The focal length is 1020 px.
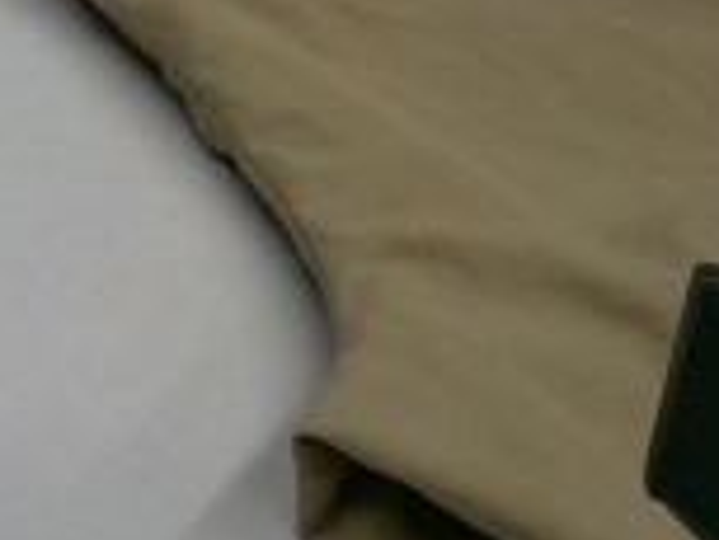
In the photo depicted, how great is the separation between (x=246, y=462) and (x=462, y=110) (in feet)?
0.386

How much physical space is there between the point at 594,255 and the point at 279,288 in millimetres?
59

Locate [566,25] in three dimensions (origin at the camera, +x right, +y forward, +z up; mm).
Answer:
(50, 288, 62)

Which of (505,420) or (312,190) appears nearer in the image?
(505,420)

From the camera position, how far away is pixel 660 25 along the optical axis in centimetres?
30.0

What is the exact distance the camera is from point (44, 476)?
0.485ft

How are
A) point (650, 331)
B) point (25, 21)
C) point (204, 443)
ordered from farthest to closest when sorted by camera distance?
point (25, 21)
point (650, 331)
point (204, 443)

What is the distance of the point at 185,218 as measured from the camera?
0.209 m

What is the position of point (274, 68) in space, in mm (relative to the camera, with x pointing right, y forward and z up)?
(-20, 232, 44)

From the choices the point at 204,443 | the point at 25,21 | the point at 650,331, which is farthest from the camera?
the point at 25,21

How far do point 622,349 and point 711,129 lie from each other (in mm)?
96

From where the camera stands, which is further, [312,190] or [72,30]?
[72,30]

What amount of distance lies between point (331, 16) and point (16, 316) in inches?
4.87

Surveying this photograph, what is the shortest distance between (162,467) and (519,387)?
0.193 feet

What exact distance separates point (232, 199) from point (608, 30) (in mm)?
123

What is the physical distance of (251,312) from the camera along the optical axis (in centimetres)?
19.1

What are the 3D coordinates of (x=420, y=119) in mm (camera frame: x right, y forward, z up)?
(12, 238, 33)

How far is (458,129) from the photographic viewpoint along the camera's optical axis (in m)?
0.243

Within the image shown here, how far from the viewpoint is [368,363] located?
0.541 feet

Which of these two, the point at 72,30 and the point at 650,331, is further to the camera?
the point at 72,30

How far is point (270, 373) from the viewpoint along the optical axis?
0.589 feet

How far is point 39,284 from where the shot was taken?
181mm

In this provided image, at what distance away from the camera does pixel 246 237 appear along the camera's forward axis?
0.685 feet
